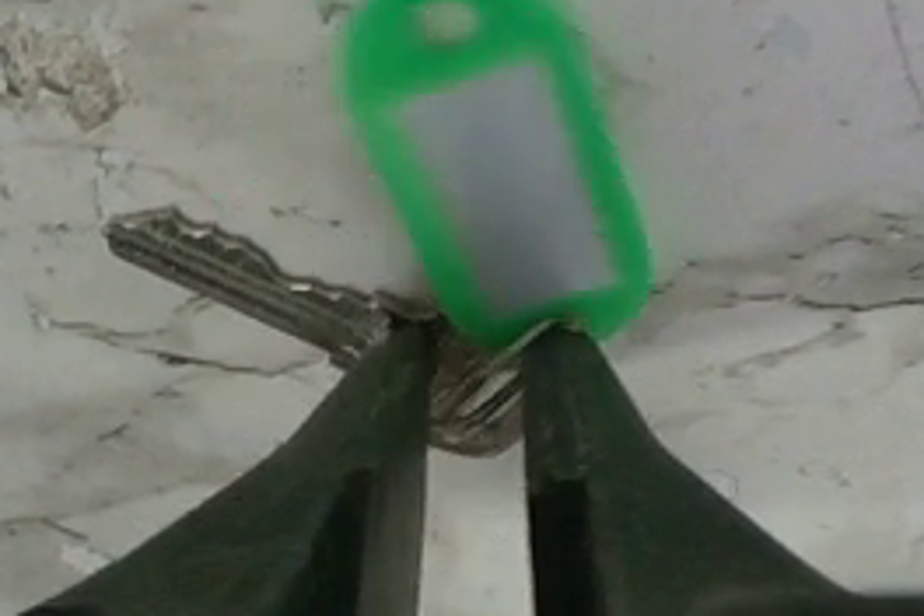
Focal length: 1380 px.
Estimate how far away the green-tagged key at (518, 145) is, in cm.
13.6
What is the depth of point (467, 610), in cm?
18.8
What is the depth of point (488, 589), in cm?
18.5
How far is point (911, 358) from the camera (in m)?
0.15
